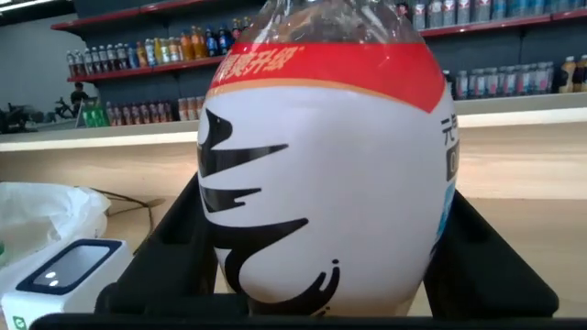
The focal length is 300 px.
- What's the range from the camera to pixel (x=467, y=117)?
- Roughly 0.44 m
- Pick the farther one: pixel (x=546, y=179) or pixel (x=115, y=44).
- Pixel (x=115, y=44)
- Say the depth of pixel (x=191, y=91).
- Roughly 2.21 m
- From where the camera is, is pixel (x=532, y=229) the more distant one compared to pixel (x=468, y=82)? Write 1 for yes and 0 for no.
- 0
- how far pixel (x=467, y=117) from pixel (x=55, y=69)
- Roughly 3.74 m
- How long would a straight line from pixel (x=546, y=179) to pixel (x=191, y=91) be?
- Roughly 2.14 m
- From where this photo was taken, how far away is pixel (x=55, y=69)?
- Roughly 2.97 m
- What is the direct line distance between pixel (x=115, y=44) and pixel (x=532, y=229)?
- Roughly 2.54 m
